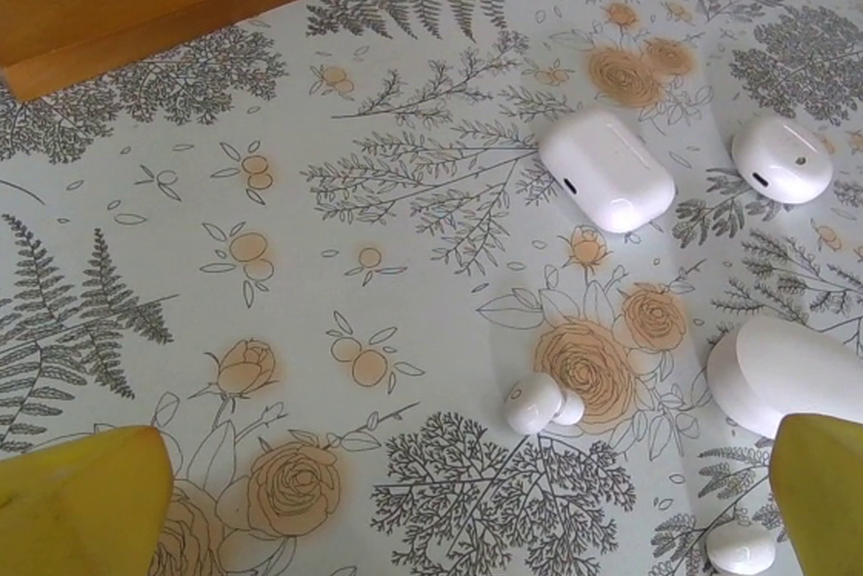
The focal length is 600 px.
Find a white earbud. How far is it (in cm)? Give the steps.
Pixel: (536, 401)
Endpoints: (505, 410), (574, 393)
Size in the image = √((574 − 505)² + (410 − 393)²) = 71 px
True size ≈ 2.4 cm
Distance from the camera = focal length × true size ÷ size in the image = 600 × 2.4 ÷ 71 = 20.3 cm
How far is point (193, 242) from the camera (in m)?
0.209
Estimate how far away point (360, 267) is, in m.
0.220
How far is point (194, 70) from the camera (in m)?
0.251
